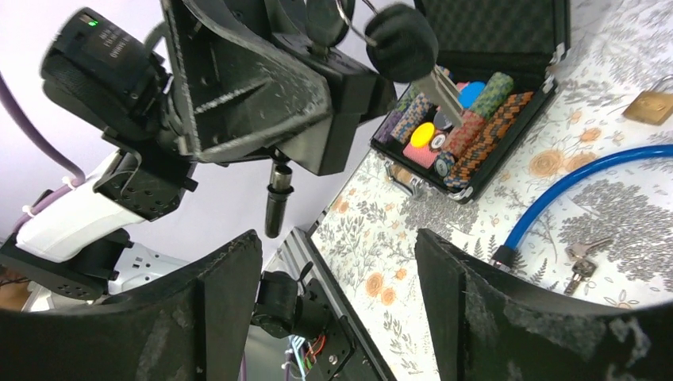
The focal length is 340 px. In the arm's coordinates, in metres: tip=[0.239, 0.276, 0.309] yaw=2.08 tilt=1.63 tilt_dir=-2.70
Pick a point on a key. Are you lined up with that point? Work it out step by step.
Key: pixel (585, 266)
Where the gripper would land, going straight down: below the image
Gap right in the image ≈ 0.035 m
Gap up in the image ≈ 0.097 m
Image right, in the arm's axes = (cos(yaw), sin(yaw)) = (cos(2.08), sin(2.08)) = (-0.487, 0.873)
Image up, in the arm's axes = (-sin(yaw), cos(yaw)) = (-0.873, -0.487)
Move = gap right × image right + gap up × image up = 0.035 × (-0.487, 0.873) + 0.097 × (-0.873, -0.487) = (-0.102, -0.017) m
New position = tip + move = (0.239, 0.276) + (-0.102, -0.017) = (0.137, 0.259) m
Distance to move = √((-0.102)² + (-0.017)²) = 0.103 m
Lined up (within 0.02 m)? 0.103 ≥ 0.02, so no
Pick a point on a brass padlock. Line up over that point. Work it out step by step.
Brass padlock: pixel (648, 110)
Where the gripper would land, going straight down: below the image
Gap right in the image ≈ 0.161 m
Gap up in the image ≈ 0.221 m
Image right, in the arm's axes = (cos(yaw), sin(yaw)) = (cos(2.08), sin(2.08)) = (-0.487, 0.873)
Image up, in the arm's axes = (-sin(yaw), cos(yaw)) = (-0.873, -0.487)
Move = gap right × image right + gap up × image up = 0.161 × (-0.487, 0.873) + 0.221 × (-0.873, -0.487) = (-0.271, 0.033) m
New position = tip + move = (0.239, 0.276) + (-0.271, 0.033) = (-0.032, 0.309) m
Distance to move = √((-0.271)² + 0.033²) = 0.273 m
Already lined up (within 0.02 m)? 0.273 ≥ 0.02, so no
